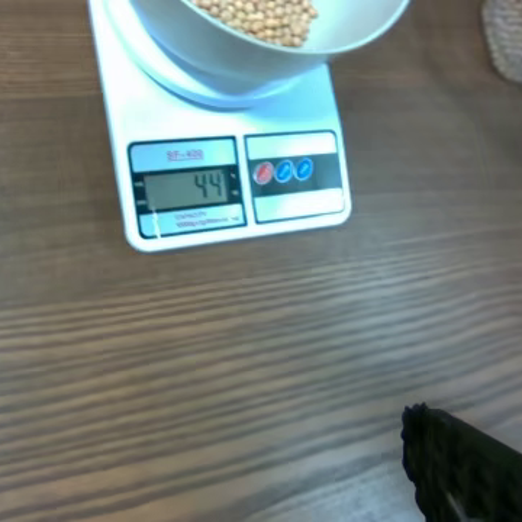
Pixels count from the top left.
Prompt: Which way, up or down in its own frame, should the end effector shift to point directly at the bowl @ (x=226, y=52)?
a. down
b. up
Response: b

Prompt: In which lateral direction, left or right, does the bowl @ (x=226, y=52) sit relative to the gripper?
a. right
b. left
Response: a

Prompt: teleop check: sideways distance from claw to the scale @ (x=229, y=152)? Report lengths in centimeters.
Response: right 2.0 cm

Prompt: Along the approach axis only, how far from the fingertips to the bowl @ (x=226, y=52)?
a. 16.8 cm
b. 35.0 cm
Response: a

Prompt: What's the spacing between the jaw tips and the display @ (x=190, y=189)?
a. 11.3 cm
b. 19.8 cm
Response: b

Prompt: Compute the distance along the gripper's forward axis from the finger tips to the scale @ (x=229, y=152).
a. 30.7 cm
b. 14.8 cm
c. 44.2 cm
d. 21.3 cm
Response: d

